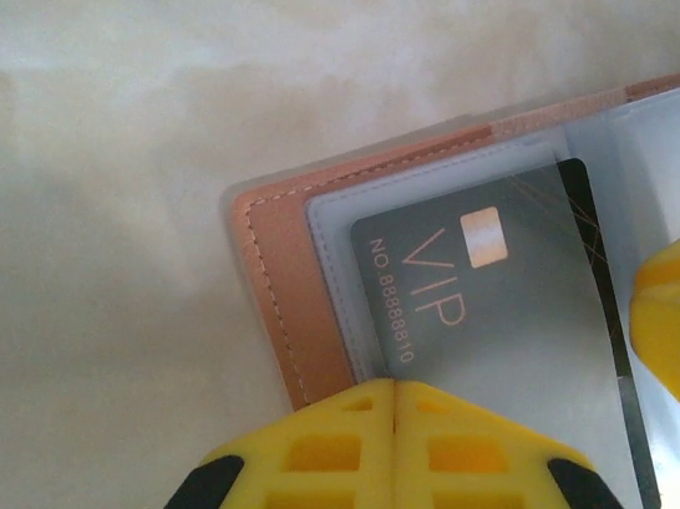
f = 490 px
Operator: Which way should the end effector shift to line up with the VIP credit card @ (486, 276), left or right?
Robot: right
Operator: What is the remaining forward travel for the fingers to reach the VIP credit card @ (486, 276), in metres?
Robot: 0.019 metres
